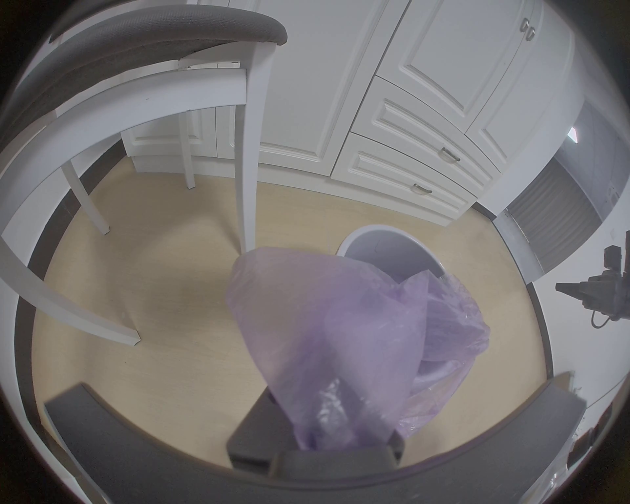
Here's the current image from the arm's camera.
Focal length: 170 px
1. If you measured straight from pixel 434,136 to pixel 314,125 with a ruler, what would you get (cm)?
40.8 centimetres.
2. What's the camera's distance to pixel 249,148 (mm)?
184 millimetres.
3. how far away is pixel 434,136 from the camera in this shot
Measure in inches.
17.0 inches.
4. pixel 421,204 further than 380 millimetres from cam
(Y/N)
Y.
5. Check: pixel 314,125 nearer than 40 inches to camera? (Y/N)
Y.
